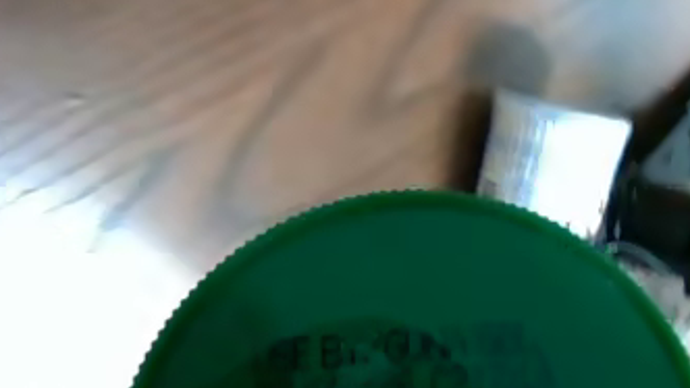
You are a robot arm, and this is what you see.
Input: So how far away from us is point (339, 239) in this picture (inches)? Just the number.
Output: 3.0
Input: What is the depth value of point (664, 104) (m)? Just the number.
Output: 0.536
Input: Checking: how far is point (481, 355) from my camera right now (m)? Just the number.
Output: 0.072
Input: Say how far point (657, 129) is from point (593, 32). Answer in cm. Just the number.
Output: 12.0
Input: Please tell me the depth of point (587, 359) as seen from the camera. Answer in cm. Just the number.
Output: 7.1
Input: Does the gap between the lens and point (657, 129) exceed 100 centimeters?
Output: no
